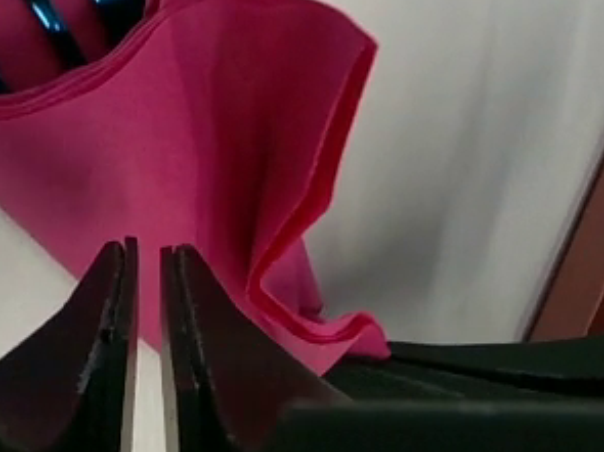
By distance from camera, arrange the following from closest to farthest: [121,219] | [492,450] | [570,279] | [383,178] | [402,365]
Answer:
[492,450] < [121,219] < [402,365] < [383,178] < [570,279]

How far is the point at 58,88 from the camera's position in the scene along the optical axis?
146 mm

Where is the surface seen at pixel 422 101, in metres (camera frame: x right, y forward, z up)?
(0.037, 0.259, 0.039)

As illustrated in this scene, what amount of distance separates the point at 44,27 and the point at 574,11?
210 millimetres

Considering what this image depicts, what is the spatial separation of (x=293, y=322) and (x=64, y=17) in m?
0.098

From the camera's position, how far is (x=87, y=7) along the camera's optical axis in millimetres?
155

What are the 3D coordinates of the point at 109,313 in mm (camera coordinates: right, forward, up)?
(-26, 105, -12)

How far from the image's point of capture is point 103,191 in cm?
16.5

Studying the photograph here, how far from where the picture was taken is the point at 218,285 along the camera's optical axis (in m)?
0.121

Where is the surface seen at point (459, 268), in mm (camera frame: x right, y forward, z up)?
(57, 315, -15)

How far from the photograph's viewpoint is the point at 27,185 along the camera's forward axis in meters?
0.160

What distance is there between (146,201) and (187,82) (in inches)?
1.07

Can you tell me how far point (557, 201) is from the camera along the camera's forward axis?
0.346m

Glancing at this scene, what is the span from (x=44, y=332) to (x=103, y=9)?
84mm

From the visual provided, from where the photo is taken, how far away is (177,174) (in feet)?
0.570

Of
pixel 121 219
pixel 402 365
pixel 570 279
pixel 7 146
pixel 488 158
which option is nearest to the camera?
pixel 7 146

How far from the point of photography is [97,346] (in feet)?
0.306

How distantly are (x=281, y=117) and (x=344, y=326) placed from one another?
7.2 cm

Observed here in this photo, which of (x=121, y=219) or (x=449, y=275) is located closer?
(x=121, y=219)

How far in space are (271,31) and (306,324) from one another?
80mm

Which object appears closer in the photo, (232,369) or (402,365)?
(232,369)

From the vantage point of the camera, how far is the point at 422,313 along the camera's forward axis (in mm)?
310
